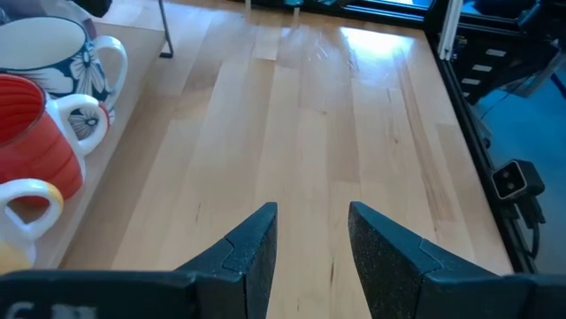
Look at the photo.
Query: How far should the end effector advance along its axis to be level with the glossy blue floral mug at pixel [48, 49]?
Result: 7.3 in.
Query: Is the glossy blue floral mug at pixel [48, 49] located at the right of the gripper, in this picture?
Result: No.
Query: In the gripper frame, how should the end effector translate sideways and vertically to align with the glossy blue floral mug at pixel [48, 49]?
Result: 9.1 in to the left; 2.5 in up.
